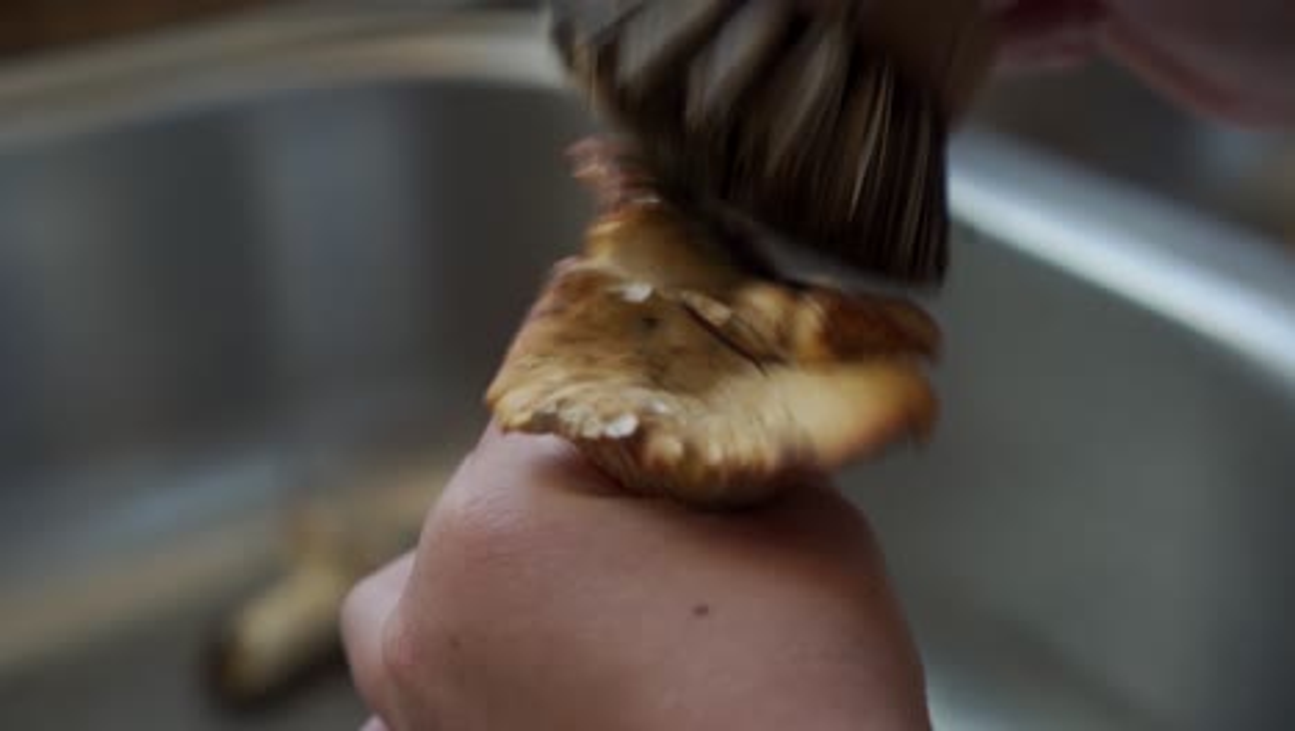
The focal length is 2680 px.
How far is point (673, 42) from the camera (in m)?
0.40
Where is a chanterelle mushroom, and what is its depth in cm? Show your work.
Location: (704, 358)
Endpoints: (532, 319), (936, 408)
Span in pixels = √((936 − 532)² + (408 − 319)²) = 414 px
Actual span ≈ 6.3 cm
Distance from the camera = focal length × actual span ÷ span in pixels = 2680 × 6.3 ÷ 414 = 40.8 cm
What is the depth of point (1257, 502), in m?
0.60
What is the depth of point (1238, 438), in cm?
60.0
